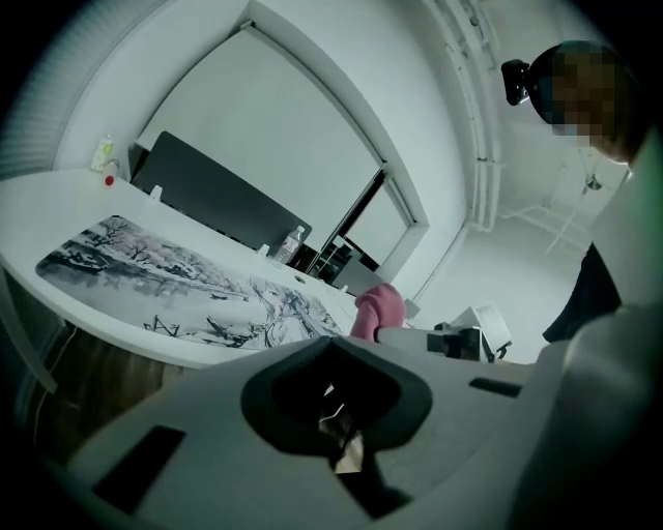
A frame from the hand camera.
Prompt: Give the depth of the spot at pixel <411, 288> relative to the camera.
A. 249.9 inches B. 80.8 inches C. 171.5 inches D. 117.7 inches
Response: B

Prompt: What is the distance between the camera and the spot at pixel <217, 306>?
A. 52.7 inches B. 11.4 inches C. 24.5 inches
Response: B

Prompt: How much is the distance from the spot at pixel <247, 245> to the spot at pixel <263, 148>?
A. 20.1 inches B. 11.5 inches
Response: A

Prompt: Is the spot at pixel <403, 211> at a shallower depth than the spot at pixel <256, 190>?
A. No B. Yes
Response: A

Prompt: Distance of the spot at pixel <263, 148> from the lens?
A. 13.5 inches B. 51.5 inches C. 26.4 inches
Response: C

